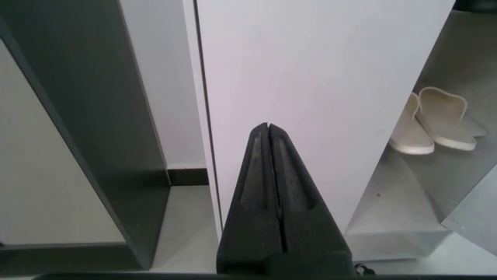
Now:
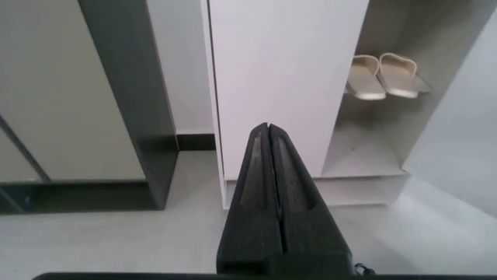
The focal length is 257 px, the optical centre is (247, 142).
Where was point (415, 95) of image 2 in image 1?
[472, 147]
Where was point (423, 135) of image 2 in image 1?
[476, 192]
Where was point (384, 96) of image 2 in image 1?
[432, 150]
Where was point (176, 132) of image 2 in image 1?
[167, 167]
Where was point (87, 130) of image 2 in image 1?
[43, 194]
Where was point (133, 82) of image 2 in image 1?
[104, 130]
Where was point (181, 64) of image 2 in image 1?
[171, 94]
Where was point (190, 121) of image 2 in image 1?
[183, 155]
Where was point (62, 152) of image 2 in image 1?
[14, 218]
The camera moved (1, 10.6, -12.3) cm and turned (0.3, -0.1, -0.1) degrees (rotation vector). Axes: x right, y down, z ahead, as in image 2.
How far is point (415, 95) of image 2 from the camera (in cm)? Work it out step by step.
Match in image 1: (472, 147)
Lens distortion: small
Corrected for the turn = (472, 147) rotated by (-0.3, 0.1, 0.1) degrees = (473, 149)
Parallax in x = 473 − 415 = 58 px
Pixels from centre = 473 − 247 = 226 px
Depth = (focal length × move right − pixels from centre × move ahead) / parallax = (257 × 1 − 226 × (-12.3)) / 58 = (257 − (-2779.8)) / 58 = 3036.8 / 58 = 52.4 cm
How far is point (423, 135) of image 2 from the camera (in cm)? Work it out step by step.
Match in image 1: (476, 192)
Lens distortion: small
Corrected for the turn = (476, 192) rotated by (-0.3, 0.1, 0.1) degrees = (477, 194)
Parallax in y = 194 − 135 = 59 px
Pixels from centre = 194 − 142 = 52 px
Depth = (focal length × move down − pixels from centre × move ahead) / parallax = (257 × 10.6 − 52 × (-12.3)) / 59 = (2724.2 − (-639.6)) / 59 = 3363.8 / 59 = 57.0 cm
